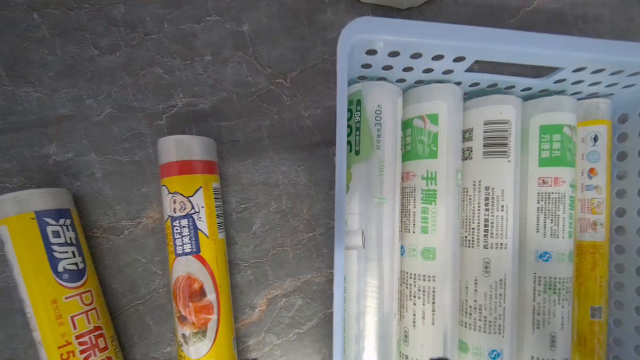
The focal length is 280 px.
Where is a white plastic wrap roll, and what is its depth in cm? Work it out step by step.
Pixel: (434, 102)
Opposite edges: (400, 275), (459, 276)
Span in pixels = √((459 - 400)² + (276 - 275)²) = 59 px
Actual span ≈ 4.2 cm
Distance = focal length · actual span / span in pixels = 280 · 4.2 / 59 = 19.9 cm
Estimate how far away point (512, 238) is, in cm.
20.9
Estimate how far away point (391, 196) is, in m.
0.197
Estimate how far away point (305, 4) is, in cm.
24.1
